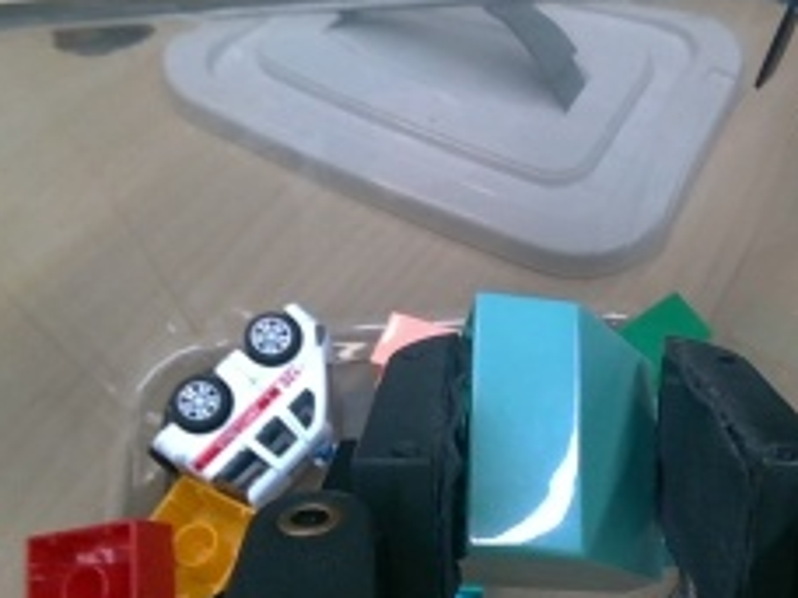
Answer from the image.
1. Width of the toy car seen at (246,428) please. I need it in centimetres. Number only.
5.2
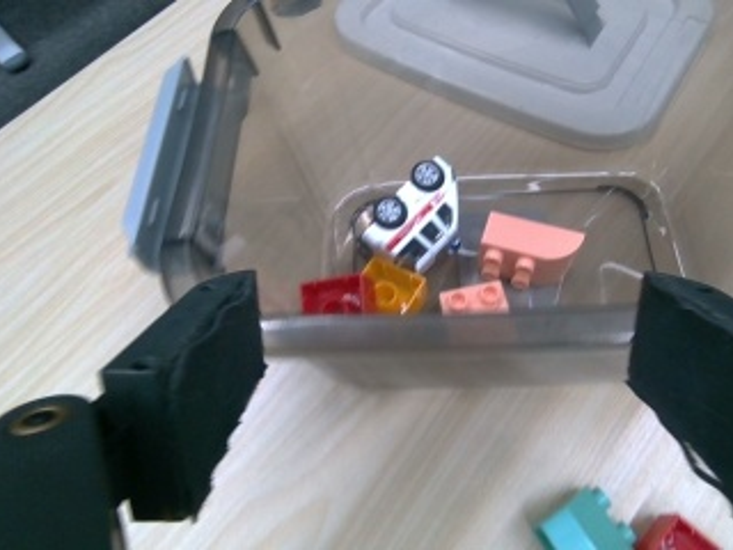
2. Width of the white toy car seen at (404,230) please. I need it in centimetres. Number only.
3.6
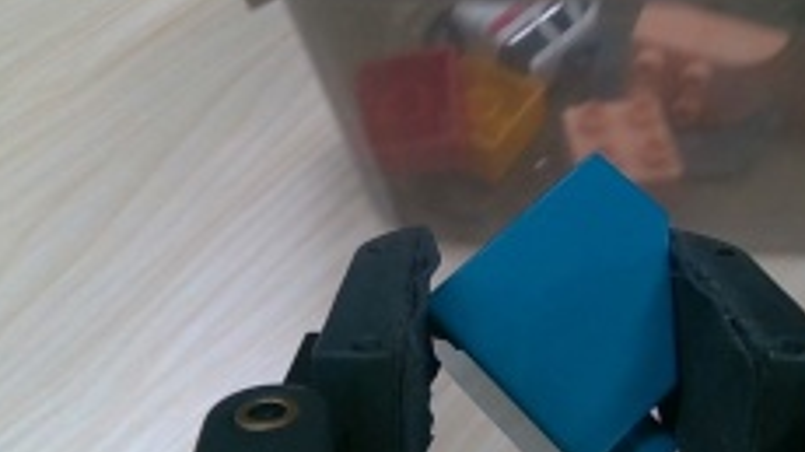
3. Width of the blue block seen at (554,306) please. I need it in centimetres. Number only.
3.2
